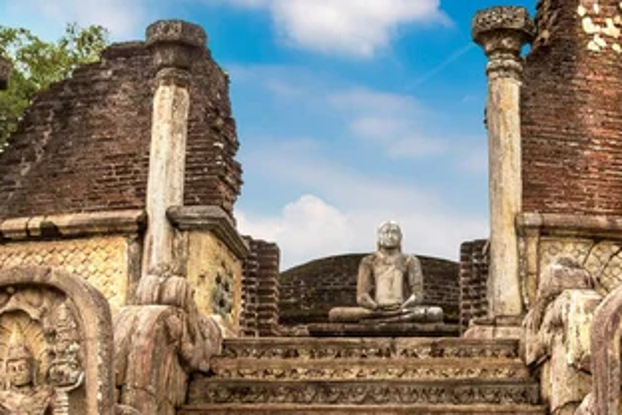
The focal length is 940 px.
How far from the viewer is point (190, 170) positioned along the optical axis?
1556cm

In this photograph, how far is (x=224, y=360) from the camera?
19.2ft

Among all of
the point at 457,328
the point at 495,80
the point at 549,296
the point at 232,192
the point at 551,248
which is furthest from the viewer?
the point at 232,192

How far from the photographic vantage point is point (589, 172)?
1259 centimetres

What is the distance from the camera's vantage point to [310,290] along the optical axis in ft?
61.4

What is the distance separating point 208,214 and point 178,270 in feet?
1.61

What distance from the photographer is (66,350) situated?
408 centimetres

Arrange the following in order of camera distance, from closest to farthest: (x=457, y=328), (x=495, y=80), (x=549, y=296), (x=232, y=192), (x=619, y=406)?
(x=619, y=406) → (x=549, y=296) → (x=495, y=80) → (x=457, y=328) → (x=232, y=192)

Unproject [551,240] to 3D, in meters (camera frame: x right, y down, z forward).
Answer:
(1.84, 0.25, 7.06)

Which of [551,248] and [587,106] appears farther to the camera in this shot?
[587,106]

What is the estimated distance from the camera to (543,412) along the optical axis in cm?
488

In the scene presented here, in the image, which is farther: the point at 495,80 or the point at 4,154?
the point at 4,154

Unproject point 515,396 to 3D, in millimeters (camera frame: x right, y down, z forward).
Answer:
(1153, 1065, 5167)

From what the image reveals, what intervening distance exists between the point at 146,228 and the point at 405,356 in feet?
7.93

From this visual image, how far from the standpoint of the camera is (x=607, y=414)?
11.9ft

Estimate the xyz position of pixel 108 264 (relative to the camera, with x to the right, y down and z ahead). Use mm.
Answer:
(-1527, 439, 7320)

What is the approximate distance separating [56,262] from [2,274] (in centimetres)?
324

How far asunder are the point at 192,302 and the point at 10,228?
2575 mm

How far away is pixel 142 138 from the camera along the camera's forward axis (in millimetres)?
16332

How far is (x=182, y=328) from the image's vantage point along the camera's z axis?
527 cm

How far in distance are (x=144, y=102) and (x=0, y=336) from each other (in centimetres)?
1277

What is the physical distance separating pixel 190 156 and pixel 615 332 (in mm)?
12489

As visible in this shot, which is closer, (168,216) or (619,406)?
(619,406)
